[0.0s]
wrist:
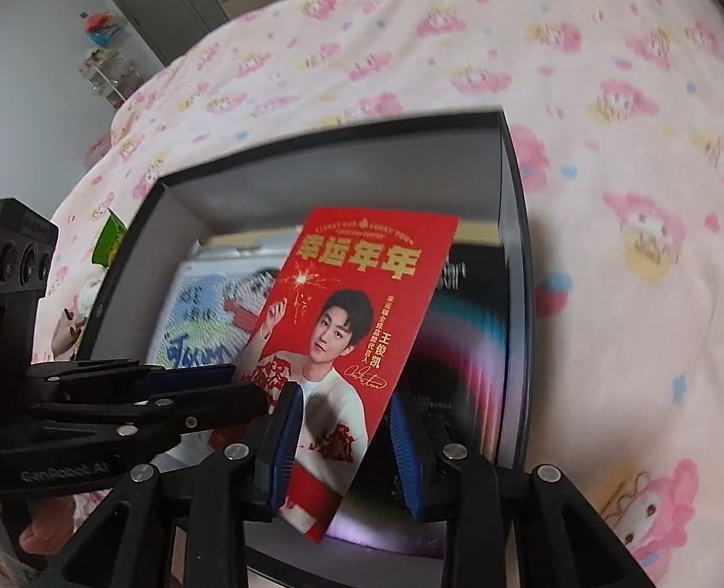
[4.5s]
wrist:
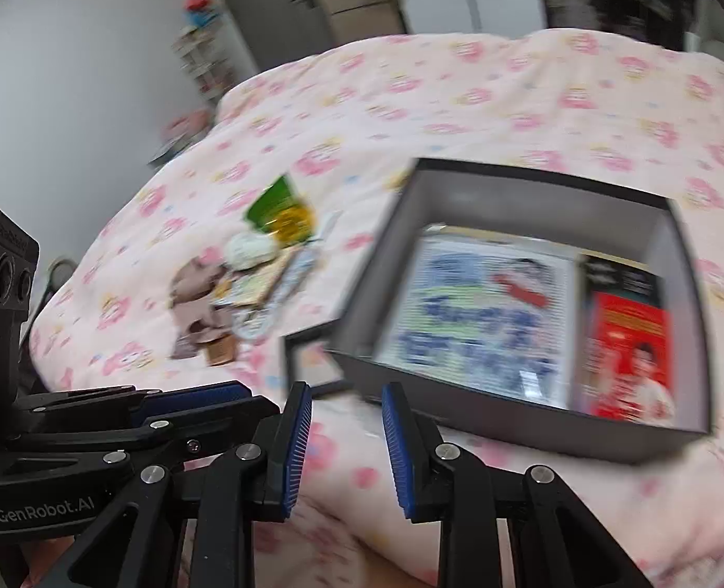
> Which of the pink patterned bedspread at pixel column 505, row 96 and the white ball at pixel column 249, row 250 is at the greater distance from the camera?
pink patterned bedspread
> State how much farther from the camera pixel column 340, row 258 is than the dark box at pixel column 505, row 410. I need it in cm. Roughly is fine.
23
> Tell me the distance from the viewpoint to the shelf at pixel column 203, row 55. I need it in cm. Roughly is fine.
175
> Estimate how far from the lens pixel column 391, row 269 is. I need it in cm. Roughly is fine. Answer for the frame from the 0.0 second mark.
13
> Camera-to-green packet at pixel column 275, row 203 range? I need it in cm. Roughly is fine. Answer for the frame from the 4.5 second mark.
49
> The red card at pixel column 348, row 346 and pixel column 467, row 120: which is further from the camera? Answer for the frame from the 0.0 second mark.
pixel column 467, row 120
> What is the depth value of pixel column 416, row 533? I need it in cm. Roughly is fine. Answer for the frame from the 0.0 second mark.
13
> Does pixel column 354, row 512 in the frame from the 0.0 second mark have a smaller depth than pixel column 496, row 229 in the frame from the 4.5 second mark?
Yep
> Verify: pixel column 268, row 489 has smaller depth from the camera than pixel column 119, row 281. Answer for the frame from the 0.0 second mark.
Yep
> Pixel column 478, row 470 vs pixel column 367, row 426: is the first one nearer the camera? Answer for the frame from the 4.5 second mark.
Yep
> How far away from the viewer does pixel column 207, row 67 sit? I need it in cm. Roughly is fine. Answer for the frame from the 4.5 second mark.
182
